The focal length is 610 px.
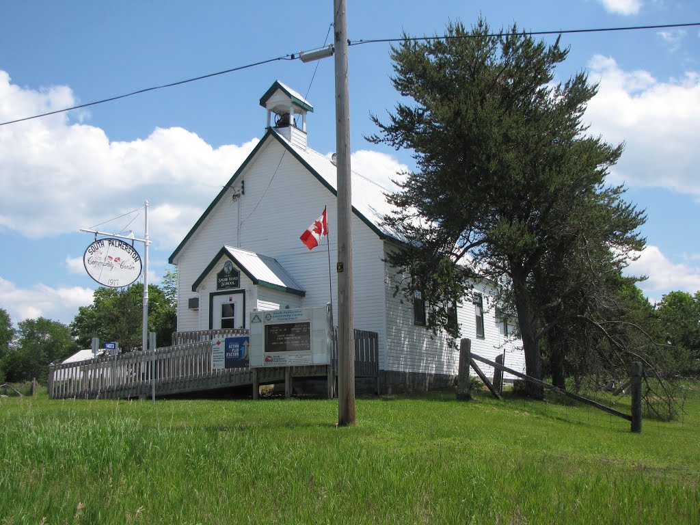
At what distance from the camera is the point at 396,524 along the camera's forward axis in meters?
4.79

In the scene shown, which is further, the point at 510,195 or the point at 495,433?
the point at 510,195

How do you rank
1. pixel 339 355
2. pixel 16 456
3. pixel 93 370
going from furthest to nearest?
pixel 93 370 → pixel 339 355 → pixel 16 456

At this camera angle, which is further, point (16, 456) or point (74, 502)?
point (16, 456)

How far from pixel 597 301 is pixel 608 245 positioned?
2208 mm

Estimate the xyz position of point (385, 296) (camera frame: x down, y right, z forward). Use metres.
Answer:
(1.15, 1.20, 20.86)

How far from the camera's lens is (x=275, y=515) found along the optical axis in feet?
16.4

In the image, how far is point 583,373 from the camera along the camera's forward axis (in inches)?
829

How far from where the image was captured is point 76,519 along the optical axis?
4516 millimetres

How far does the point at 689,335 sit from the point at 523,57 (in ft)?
56.0

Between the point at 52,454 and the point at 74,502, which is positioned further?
the point at 52,454

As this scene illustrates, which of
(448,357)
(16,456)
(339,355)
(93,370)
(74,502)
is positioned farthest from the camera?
(448,357)

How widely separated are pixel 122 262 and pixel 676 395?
18.2m

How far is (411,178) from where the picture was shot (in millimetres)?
22047

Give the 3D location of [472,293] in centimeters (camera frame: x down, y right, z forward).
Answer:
(106, 418, 2091)

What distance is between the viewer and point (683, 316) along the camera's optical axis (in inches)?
927

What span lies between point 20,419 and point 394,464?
5.44 meters

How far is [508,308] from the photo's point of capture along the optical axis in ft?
83.5

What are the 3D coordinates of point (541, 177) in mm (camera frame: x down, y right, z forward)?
(-2514, 5644, 18141)

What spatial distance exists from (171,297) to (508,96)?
5780 cm

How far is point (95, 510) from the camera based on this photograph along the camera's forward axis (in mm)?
4699

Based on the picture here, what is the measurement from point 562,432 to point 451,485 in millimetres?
7575

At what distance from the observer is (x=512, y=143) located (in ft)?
62.3
